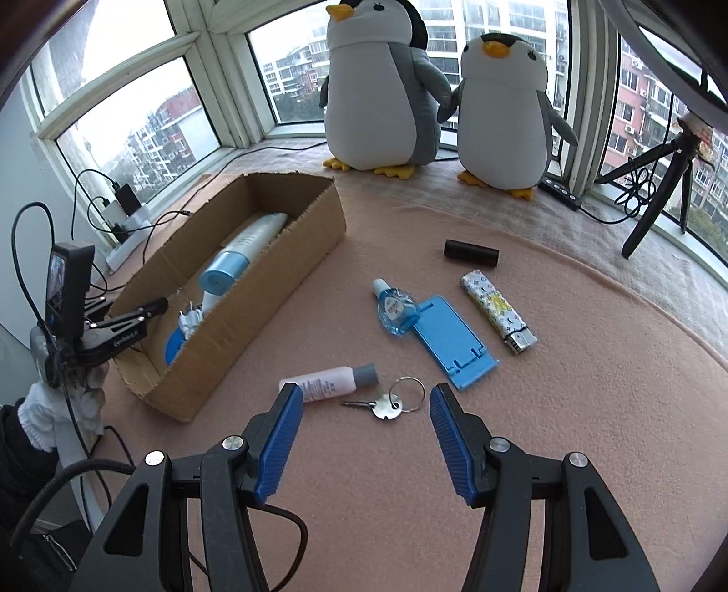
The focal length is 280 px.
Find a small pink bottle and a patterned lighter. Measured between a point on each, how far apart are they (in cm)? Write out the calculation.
Small pink bottle: pixel (325, 382), depth: about 18.8 cm
Patterned lighter: pixel (495, 312), depth: about 20.4 cm
Difference in the image plane: about 13.9 cm
Depth difference = 20.4 - 18.8 = 1.6 cm
Straight-line distance = sqrt(difference in the image plane^2 + depth difference^2) = sqrt(13.9^2 + 1.6^2) = 14.0 cm
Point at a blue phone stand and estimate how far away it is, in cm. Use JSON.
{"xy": [455, 341], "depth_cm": 20.4}
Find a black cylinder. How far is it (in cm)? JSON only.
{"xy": [471, 253], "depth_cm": 24.0}
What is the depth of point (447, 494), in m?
0.149
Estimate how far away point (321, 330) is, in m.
0.235
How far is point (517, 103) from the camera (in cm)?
20.6
